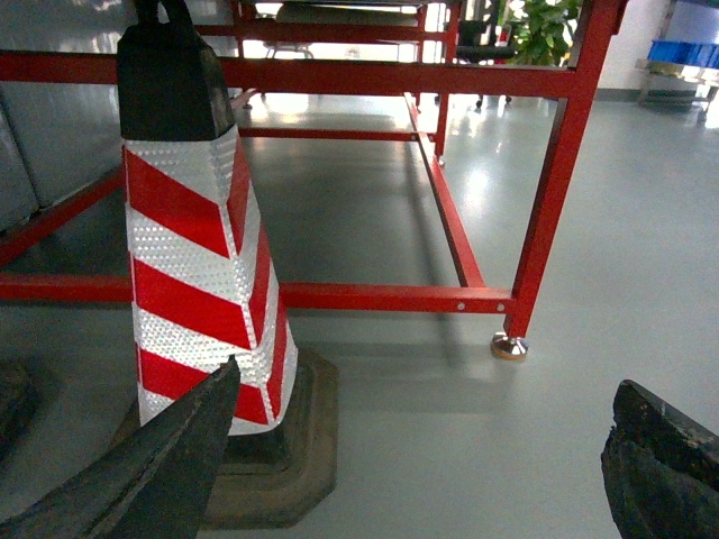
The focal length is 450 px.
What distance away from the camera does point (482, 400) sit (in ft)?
2.780

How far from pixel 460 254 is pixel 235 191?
2.031 feet

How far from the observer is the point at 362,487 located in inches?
27.02

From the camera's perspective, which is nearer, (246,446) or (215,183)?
(215,183)

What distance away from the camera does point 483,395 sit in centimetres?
85.6

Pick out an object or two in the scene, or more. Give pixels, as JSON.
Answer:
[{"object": "bright blue box-like shapes", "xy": [688, 53]}]

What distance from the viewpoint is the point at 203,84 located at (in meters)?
0.460

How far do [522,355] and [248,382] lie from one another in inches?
23.01

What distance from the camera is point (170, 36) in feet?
1.468

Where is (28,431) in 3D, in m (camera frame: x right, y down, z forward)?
(-0.566, 0.256, 0.746)

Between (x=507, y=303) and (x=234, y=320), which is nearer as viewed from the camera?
(x=234, y=320)

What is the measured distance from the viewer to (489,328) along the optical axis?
3.367ft

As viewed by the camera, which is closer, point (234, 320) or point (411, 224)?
point (234, 320)

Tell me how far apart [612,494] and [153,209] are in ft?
1.680

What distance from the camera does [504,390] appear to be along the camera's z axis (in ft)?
2.847

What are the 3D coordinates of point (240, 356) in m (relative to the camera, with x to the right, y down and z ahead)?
(-0.164, 0.101, 0.581)

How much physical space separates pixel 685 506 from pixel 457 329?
0.963 meters

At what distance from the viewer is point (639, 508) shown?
84mm
